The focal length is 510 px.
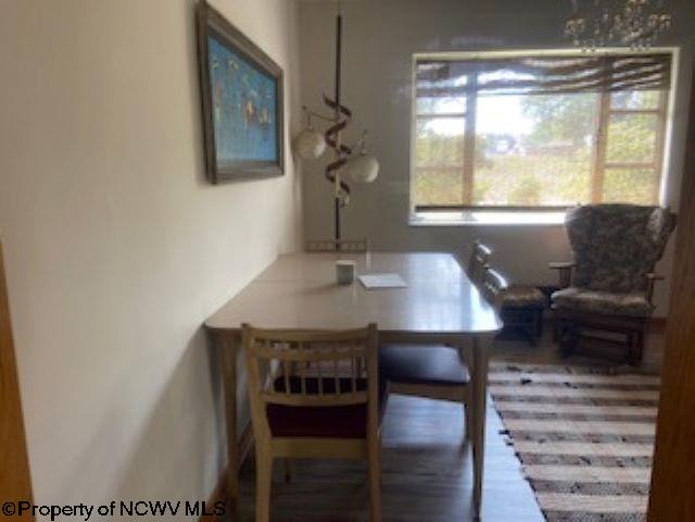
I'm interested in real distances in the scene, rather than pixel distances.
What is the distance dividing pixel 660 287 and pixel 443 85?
2333 millimetres

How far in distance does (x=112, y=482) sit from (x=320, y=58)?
3.43m

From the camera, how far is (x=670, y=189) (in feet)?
12.8

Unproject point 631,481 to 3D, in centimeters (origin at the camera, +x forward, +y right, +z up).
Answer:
(215, 119, -92)

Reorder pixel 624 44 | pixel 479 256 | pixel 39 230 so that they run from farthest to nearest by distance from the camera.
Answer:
pixel 624 44 > pixel 479 256 > pixel 39 230

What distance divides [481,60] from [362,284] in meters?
2.49

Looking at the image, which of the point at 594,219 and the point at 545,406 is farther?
the point at 594,219

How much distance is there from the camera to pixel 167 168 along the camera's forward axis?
5.25 feet

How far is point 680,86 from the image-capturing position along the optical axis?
3781 millimetres

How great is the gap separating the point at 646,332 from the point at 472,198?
5.34ft

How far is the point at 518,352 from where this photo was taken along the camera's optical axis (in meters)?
3.60

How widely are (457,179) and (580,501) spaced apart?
8.98 feet

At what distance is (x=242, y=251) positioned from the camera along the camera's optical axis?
2.45m

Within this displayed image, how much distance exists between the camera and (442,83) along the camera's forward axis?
405 centimetres

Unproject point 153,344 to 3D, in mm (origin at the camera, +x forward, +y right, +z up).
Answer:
(1508, -571, -245)

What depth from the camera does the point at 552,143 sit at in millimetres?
4109

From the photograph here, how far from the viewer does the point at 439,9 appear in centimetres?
385

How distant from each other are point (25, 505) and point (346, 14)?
3868mm

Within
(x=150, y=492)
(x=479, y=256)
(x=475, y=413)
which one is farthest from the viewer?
(x=479, y=256)

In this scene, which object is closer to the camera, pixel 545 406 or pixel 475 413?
pixel 475 413

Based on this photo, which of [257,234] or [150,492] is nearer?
[150,492]

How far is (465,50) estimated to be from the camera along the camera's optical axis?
3900mm

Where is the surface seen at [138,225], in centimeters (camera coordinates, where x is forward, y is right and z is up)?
(141, -58, 10)
